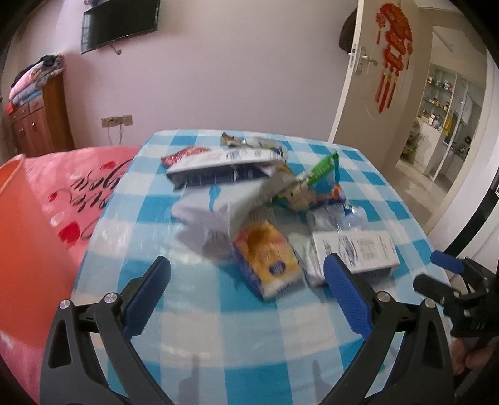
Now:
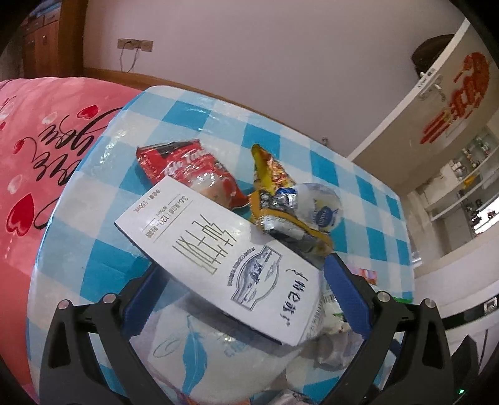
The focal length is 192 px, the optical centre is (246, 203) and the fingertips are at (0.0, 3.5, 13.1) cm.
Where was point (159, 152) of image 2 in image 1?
[173, 156]
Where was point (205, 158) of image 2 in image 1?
[198, 149]
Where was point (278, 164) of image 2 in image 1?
[238, 138]
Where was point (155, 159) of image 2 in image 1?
[172, 156]
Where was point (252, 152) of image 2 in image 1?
[222, 137]
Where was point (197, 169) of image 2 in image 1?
[196, 153]
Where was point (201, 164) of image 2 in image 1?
[197, 152]
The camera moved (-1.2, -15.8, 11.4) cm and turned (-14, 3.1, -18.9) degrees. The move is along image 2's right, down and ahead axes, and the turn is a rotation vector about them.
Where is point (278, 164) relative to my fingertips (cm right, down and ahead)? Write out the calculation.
In image 1: (238, 138)
Lens distortion: small
Without the rotation = (238, 138) rotated by (14, -3.1, 18.9) degrees = (259, 80)
Parallax in y = 80 - 164 = -84 px
Pixels from centre = 80 - 203 = -123 px
Depth = (focal length * move down - pixels from centre * move ahead) / parallax = (192 * (-15.8) - (-123) * 11.4) / (-84) = (-3033.6 - (-1402.2)) / (-84) = -1631.4 / (-84) = 19.4 cm
Right of the camera = (x - centre x) * depth / focal length = (278 - 246) * 19.4 / 192 = 3.2 cm
Down from the camera = (y - centre y) * depth / focal length = (164 - 203) * 19.4 / 192 = -3.9 cm
Offset = (right, down, depth) - fingertips = (3.2, -3.9, 19.4) - (0.0, 3.5, 13.1) = (3.2, -7.4, 6.3) cm
Would the fingertips close on that exact spot? no
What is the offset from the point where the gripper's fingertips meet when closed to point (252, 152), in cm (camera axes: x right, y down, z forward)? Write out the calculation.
In image 1: (222, 137)
Lens distortion: small
Without the rotation = (222, 137) rotated by (14, -3.1, 18.9) degrees = (242, 72)
Parallax in y = 72 - 152 = -80 px
Pixels from centre = 72 - 203 = -131 px
Depth = (focal length * move down - pixels from centre * move ahead) / parallax = (192 * (-15.8) - (-131) * 11.4) / (-80) = (-3033.6 - (-1493.4)) / (-80) = -1540.2 / (-80) = 19.3 cm
Right of the camera = (x - centre x) * depth / focal length = (252 - 246) * 19.3 / 192 = 0.6 cm
Down from the camera = (y - centre y) * depth / focal length = (152 - 203) * 19.3 / 192 = -5.1 cm
Offset = (right, down, depth) - fingertips = (0.6, -5.1, 19.3) - (0.0, 3.5, 13.1) = (0.6, -8.6, 6.2) cm
Would the fingertips close on that exact spot? no
